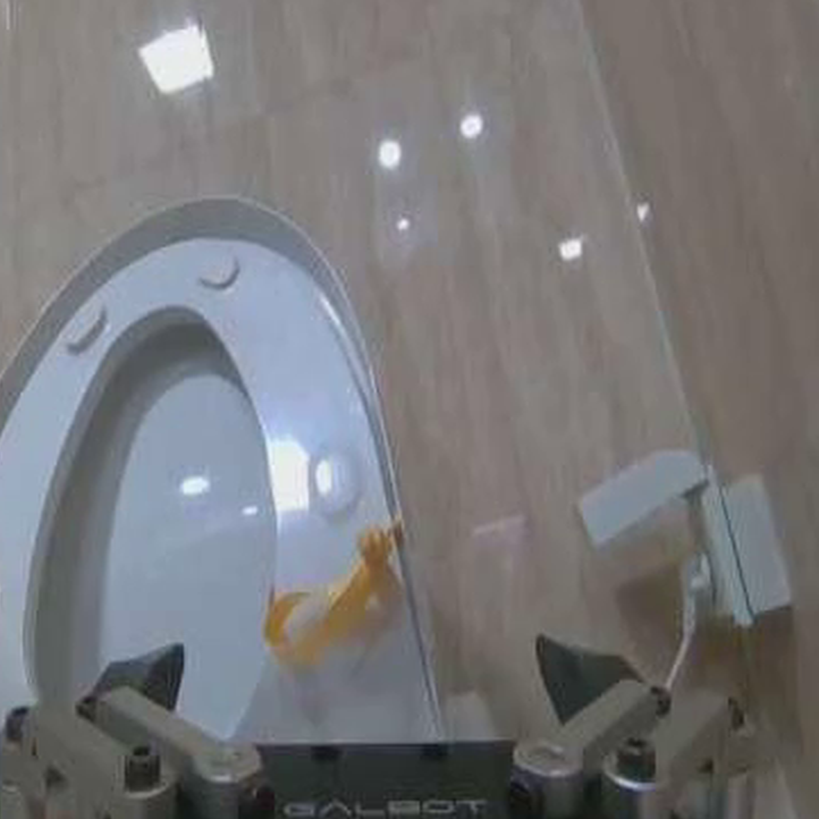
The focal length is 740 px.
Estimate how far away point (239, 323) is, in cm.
56.7
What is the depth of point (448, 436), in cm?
81.7
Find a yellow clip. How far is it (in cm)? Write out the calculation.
Position in the image: (332, 611)
Opposite edges: (270, 647), (388, 563)
Size in the image = √((388 - 270)² + (647 - 563)²) = 145 px
Real size ≈ 8.3 cm
Distance = focal length × real size / size in the image = 740 × 8.3 / 145 = 42.4 cm
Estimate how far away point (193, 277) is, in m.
0.604
